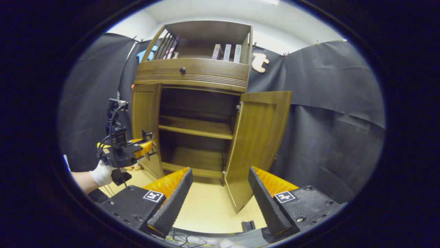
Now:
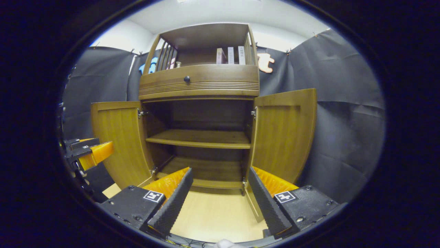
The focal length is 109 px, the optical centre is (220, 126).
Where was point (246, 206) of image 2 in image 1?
[225, 196]
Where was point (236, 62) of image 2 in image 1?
[231, 59]
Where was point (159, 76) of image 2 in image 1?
[156, 64]
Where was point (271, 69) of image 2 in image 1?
[263, 69]
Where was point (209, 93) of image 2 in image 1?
[200, 85]
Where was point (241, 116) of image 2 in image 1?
[228, 110]
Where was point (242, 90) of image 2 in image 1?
[231, 85]
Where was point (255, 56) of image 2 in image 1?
[249, 56]
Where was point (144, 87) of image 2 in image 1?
[141, 73]
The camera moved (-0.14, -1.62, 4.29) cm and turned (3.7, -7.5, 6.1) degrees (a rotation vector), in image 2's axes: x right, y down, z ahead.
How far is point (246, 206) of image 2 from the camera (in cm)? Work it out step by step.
Same point in image 1: (225, 196)
Lens distortion: too large to triangulate
Estimated depth ≈ 44.3 cm
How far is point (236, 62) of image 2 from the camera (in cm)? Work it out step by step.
Same point in image 1: (231, 59)
Lens distortion: too large to triangulate
Estimated depth ≈ 67.1 cm
